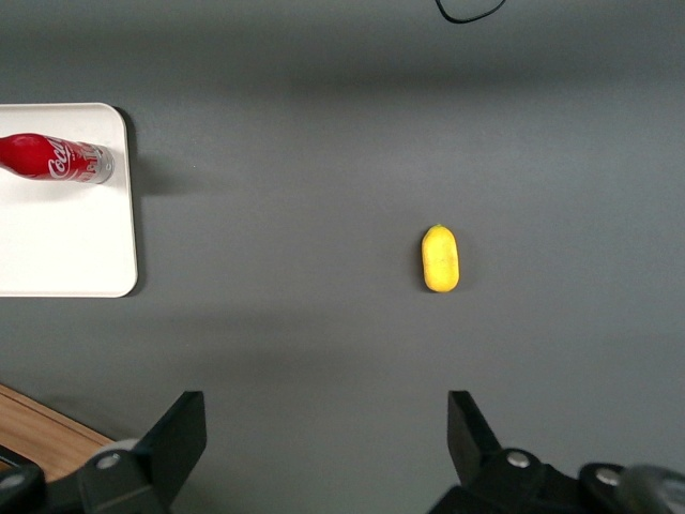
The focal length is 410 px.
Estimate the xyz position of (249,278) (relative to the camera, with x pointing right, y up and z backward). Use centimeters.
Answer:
(-13.7, -3.0, -58.1)

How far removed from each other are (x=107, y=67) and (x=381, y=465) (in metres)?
0.680

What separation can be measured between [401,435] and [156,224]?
46.5 cm

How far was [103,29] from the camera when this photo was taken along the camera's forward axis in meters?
0.543

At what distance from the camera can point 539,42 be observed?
20.65 inches

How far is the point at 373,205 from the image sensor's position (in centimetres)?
56.0

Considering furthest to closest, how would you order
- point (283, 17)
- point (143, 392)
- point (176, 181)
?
1. point (143, 392)
2. point (176, 181)
3. point (283, 17)

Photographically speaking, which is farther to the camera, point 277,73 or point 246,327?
point 246,327

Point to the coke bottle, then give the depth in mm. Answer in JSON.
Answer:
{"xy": [57, 160], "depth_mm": 469}

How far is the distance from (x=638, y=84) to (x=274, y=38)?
47.5cm

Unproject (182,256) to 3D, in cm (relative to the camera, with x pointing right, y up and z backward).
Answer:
(-23.3, 0.1, -58.0)

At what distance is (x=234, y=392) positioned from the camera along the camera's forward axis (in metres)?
0.604

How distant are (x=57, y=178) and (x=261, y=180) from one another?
0.240 meters

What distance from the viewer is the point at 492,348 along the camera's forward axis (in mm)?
580

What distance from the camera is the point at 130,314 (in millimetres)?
595

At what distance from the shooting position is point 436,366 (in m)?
0.587

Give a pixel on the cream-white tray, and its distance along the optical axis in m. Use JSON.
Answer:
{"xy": [64, 246], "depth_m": 0.585}

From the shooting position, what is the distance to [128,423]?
0.618 meters

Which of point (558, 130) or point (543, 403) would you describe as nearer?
point (558, 130)
